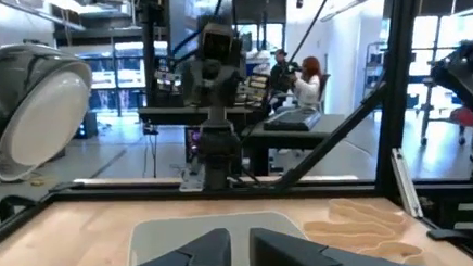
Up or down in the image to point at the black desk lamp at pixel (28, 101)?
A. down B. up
B
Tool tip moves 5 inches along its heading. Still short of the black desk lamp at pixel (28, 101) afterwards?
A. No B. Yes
B
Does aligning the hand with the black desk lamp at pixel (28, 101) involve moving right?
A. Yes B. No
B
